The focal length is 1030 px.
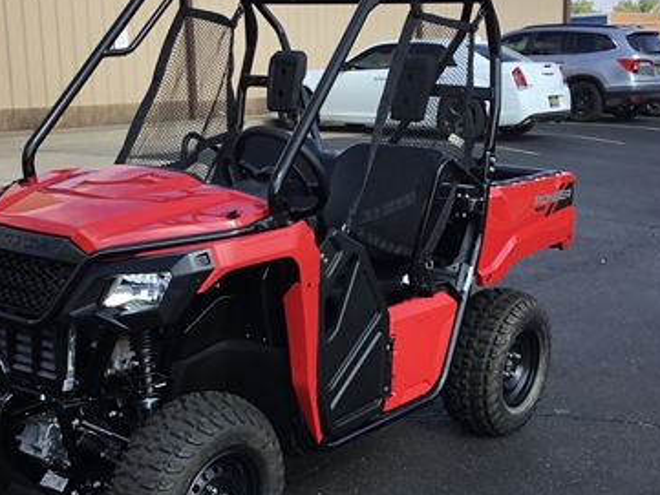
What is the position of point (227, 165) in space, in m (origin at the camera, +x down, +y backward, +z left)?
(-0.34, -4.22, 0.42)

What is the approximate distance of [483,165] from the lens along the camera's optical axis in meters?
4.41

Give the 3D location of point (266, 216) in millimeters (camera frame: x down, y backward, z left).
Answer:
(-97, -3219, 200)

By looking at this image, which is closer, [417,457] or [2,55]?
[417,457]

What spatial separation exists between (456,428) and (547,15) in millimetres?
24437

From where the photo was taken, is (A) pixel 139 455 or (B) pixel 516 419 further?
(B) pixel 516 419

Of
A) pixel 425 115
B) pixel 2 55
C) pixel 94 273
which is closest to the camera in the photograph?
pixel 94 273

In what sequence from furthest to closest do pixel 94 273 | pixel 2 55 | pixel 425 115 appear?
pixel 2 55 > pixel 425 115 > pixel 94 273

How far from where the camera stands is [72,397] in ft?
10.2

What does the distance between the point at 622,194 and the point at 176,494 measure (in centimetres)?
946

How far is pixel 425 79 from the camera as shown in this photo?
3.93 m

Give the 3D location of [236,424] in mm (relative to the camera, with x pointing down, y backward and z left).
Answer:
(534, -3092, 281)

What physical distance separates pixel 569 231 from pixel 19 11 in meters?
11.9

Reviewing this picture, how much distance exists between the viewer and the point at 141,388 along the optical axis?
317 cm

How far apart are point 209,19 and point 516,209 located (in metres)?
1.58

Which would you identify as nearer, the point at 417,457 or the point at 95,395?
the point at 95,395

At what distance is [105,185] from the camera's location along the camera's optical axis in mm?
3424

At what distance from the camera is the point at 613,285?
751cm

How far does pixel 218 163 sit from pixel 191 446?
1.59m

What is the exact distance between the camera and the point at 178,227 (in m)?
3.03

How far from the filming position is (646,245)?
8.96 metres

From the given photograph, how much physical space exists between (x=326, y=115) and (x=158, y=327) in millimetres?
12050

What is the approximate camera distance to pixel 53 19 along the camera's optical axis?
15.5m
